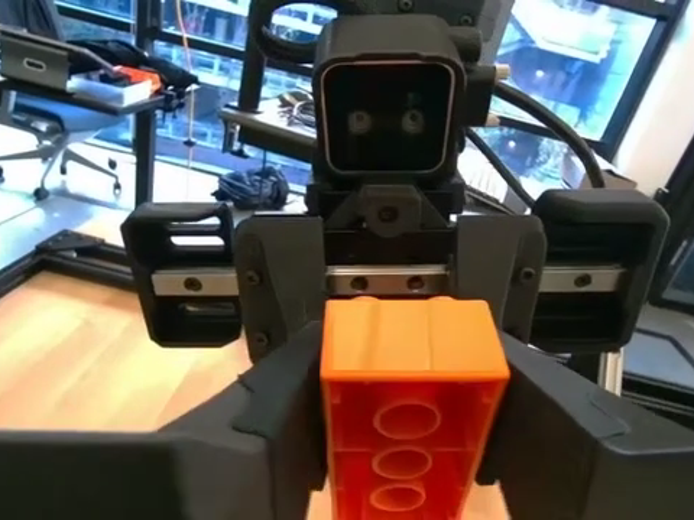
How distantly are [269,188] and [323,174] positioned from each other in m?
2.94

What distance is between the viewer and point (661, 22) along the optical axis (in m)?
2.90

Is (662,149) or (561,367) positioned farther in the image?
(662,149)

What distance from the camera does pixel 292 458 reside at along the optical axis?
7.2 cm

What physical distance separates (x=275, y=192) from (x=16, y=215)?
141.6cm

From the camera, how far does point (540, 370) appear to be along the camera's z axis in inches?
3.06

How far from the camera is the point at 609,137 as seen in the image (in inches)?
123.94

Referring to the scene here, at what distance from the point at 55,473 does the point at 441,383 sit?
58mm

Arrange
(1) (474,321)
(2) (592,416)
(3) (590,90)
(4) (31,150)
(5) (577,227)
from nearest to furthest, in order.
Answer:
(2) (592,416)
(1) (474,321)
(5) (577,227)
(4) (31,150)
(3) (590,90)

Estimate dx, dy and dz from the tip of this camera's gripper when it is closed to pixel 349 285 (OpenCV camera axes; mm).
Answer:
(-12, -11, 68)

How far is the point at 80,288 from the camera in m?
0.60

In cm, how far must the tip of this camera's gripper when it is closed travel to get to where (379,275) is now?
7.0

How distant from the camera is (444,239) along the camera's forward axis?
18.8cm

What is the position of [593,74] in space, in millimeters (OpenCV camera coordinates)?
(1654, -1246, 3078)

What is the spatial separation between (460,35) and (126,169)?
334.0 centimetres

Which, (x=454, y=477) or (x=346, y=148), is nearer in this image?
(x=454, y=477)

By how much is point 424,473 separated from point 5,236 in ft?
8.95

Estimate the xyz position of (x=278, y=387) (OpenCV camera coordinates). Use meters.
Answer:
(-0.011, 0.020, 0.073)

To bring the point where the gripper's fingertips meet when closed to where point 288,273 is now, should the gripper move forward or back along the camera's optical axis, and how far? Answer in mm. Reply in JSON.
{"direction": "forward", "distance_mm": 55}

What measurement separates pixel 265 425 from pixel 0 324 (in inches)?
23.09

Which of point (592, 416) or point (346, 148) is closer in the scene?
point (592, 416)

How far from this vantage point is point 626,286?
0.607ft

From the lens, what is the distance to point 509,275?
15.9 cm

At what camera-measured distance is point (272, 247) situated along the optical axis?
6.39 inches

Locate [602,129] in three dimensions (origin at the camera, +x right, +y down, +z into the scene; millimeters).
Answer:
(1773, -910, 3188)

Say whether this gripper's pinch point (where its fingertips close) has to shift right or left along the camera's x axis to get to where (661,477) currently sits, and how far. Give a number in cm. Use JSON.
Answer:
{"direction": "right", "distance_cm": 1.9}

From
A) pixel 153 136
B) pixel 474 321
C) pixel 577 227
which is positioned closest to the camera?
pixel 474 321
